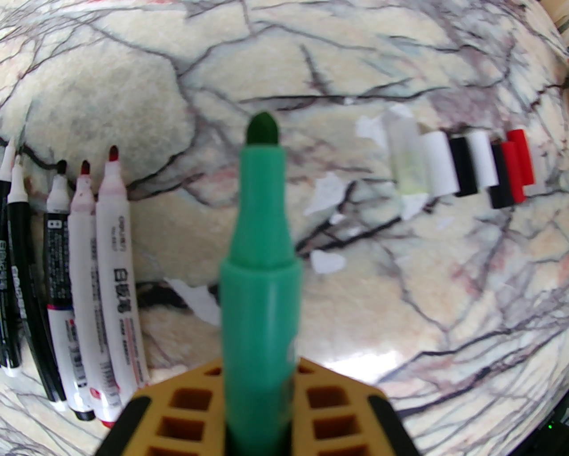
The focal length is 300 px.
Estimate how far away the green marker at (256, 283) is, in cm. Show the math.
Real size: about 1.3 cm
Edge pixels: (220, 283), (301, 285)
Apparent size = sqrt((301 - 220)^2 + (285 - 283)^2) = 81 px
Depth = focal length * real size / apparent size = 300 * 1.3 / 81 = 4.8 cm
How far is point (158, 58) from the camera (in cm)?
12.9
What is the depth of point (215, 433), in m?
0.049
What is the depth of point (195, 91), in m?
0.129
